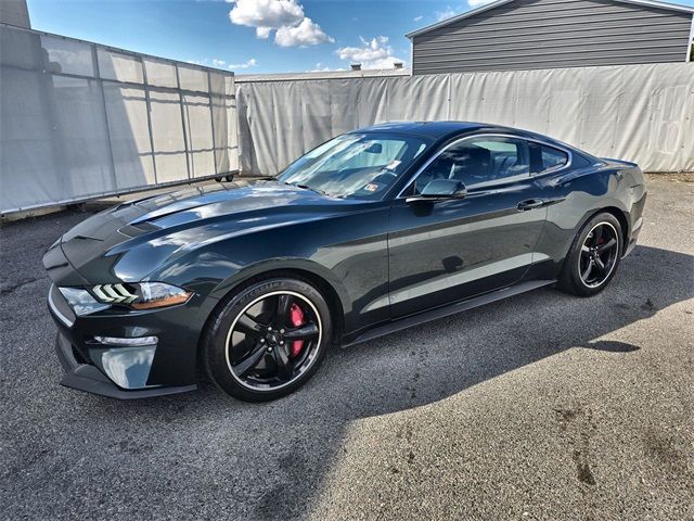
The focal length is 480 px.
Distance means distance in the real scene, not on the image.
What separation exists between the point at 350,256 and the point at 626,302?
2.64m

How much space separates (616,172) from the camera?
4031 millimetres

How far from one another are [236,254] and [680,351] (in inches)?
116

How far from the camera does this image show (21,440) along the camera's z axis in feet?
7.55

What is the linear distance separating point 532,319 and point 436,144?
155cm

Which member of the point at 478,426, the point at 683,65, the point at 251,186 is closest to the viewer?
the point at 478,426

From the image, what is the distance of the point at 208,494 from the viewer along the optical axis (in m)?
1.99

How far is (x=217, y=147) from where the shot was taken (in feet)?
36.0

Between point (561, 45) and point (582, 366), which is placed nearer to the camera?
point (582, 366)

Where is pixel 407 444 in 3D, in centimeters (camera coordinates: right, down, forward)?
(29, 88, 228)

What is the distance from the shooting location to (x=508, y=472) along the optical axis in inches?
82.4

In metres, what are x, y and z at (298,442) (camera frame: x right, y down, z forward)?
(-0.23, 0.88, 2.30)

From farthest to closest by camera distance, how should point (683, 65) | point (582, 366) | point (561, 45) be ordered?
point (561, 45), point (683, 65), point (582, 366)

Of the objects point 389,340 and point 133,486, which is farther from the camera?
point 389,340

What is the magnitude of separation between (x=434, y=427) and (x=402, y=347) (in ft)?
2.79

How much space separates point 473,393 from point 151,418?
175 centimetres

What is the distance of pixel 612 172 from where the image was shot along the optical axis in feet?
13.1

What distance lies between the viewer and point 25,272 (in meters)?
4.83

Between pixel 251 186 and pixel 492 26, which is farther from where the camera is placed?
pixel 492 26

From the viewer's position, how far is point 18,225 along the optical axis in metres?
7.03

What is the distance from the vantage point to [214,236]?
2.44m

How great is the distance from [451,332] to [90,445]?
7.64ft

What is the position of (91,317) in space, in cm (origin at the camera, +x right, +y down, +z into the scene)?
(-120, 27, 224)
